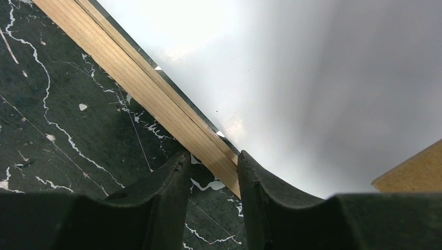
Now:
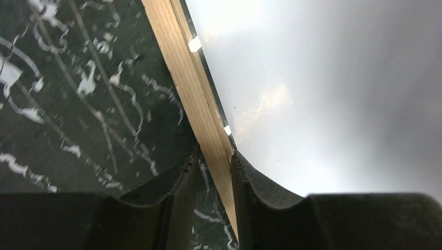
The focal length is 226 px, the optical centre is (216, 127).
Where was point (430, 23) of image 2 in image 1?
[314, 101]
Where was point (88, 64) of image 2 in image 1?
out of view
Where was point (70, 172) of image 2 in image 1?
out of view
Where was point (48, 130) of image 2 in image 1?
out of view
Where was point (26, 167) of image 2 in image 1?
out of view
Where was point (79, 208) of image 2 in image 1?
on the gripper
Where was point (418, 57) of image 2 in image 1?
[310, 128]
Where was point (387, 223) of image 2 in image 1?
on the gripper
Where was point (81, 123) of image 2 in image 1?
out of view
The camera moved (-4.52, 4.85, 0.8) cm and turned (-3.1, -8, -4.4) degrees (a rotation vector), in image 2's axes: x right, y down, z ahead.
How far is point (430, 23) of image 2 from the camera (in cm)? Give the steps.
Same point in image 1: (314, 101)
Lens distortion: small
With the camera's turn undone = (314, 101) rotated by (3.1, 8, 4.4) degrees = (357, 96)
Disparity in x = 357 - 430 = -73 px
Pixels from centre = 357 - 216 = 141 px
Depth = (focal length × move right - pixels from centre × move ahead) / disparity = (226 × (-4.52) - 141 × 0.8) / (-73) = (-1021.52 - 112.8) / (-73) = -1134.32 / (-73) = 15.5 cm
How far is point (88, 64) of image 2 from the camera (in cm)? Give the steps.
Same point in image 1: out of view, so can't triangulate
Estimated depth ≈ 14.0 cm
